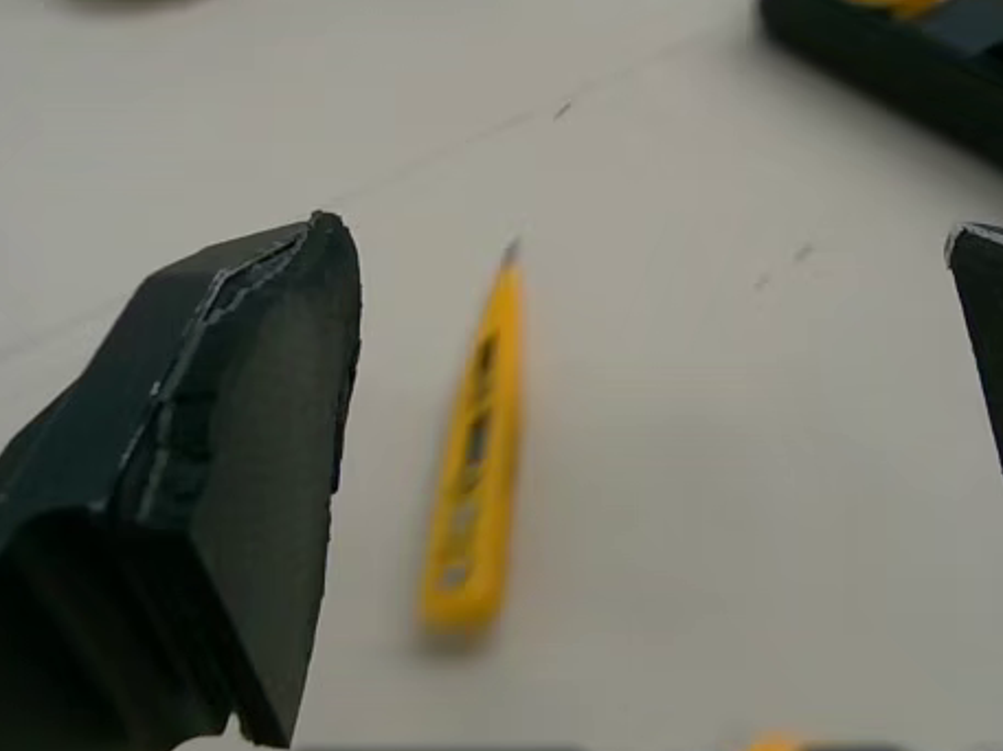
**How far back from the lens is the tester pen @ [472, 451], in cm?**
roughly 22.4 cm

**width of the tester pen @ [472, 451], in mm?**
roughly 20 mm

